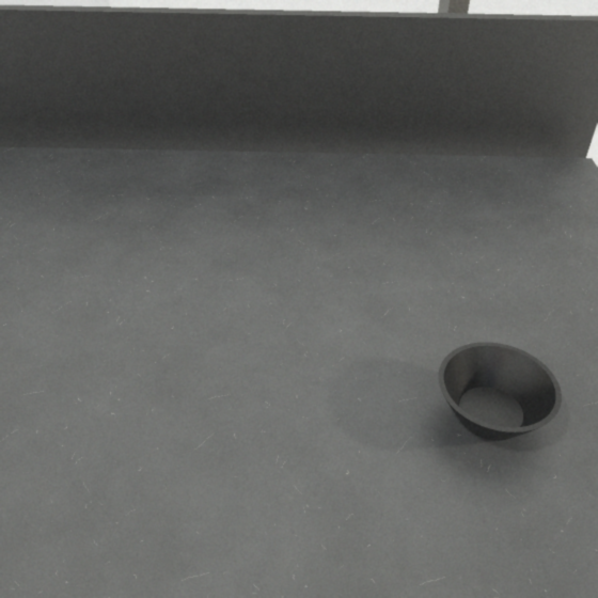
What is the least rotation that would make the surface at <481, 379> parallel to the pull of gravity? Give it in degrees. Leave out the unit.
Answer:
31
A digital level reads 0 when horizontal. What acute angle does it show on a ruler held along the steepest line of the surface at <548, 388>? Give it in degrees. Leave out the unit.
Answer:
62
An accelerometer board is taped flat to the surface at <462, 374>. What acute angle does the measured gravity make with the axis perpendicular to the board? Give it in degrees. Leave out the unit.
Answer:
60
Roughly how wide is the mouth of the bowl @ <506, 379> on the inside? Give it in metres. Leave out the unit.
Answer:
0.09
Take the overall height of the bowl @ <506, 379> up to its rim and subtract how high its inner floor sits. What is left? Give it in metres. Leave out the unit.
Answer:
0.03
